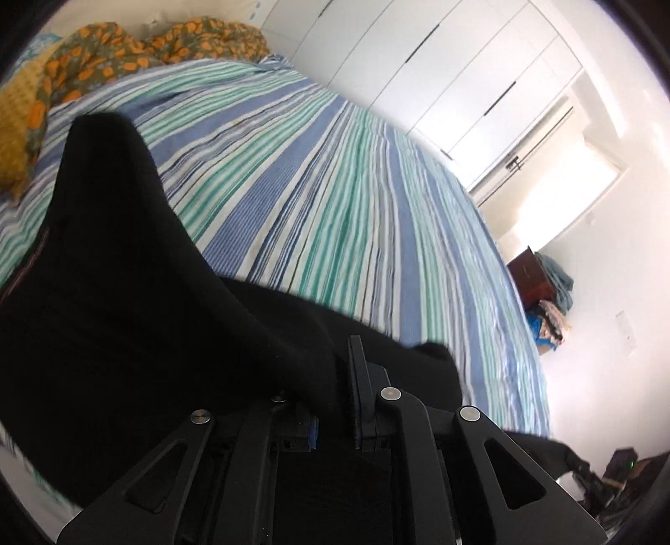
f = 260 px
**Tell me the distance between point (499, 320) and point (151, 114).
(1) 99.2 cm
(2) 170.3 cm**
1

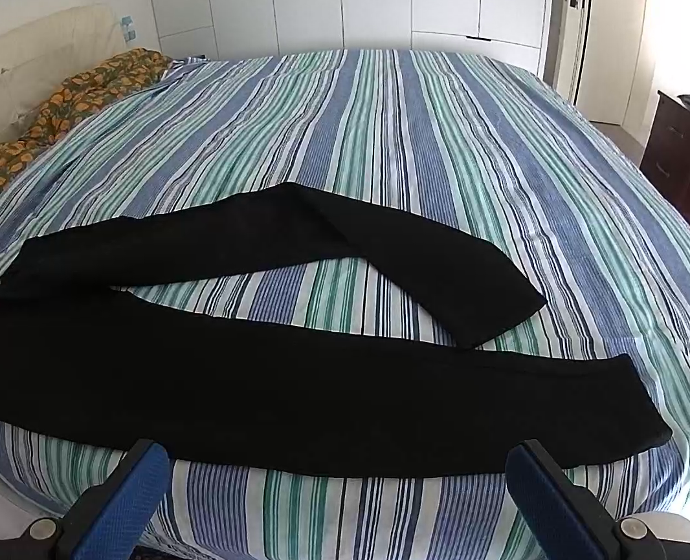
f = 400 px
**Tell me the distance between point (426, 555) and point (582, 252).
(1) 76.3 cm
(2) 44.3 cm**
2

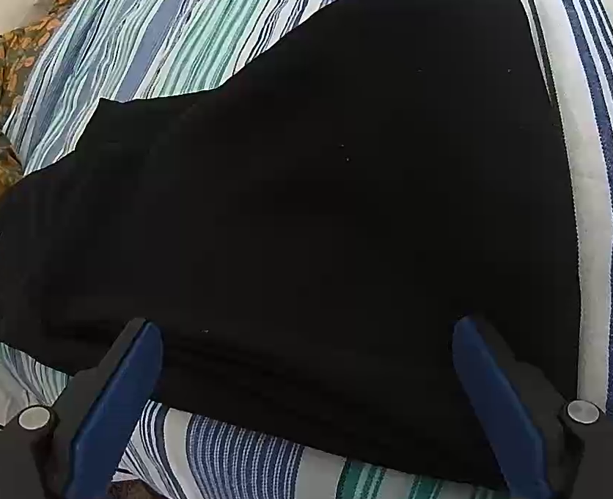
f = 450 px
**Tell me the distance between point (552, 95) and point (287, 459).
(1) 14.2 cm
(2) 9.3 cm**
1

